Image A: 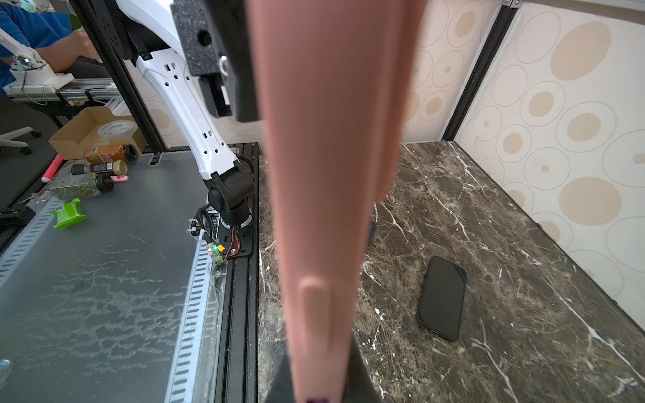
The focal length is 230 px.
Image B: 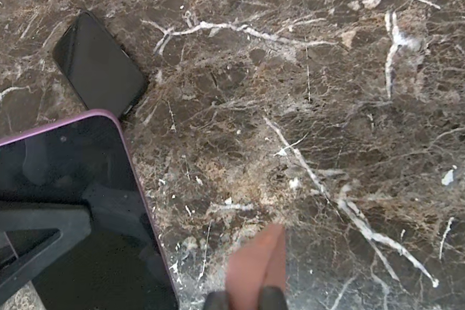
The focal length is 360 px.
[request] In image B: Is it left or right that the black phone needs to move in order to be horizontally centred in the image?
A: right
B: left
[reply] A
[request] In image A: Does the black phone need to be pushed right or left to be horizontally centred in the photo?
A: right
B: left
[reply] B
